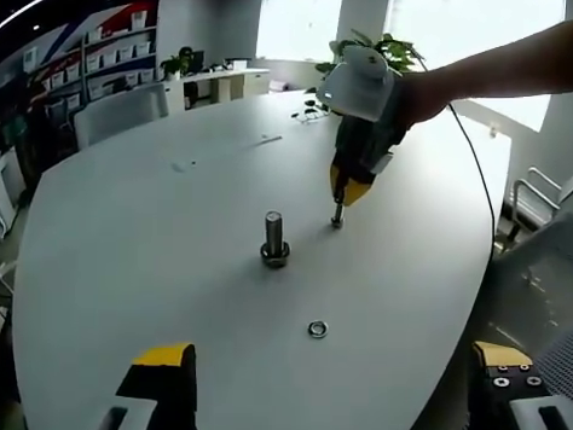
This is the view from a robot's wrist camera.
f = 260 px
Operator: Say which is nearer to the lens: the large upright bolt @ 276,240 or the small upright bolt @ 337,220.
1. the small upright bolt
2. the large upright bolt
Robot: 2
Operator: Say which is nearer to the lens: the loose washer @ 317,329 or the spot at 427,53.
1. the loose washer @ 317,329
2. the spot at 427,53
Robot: 1
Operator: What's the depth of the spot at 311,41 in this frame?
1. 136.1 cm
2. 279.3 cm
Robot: 2
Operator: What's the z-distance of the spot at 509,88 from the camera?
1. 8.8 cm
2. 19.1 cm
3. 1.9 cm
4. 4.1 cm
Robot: 2
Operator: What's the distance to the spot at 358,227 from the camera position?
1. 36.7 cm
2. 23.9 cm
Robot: 1
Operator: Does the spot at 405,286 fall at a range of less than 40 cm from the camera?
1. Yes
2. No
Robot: 1
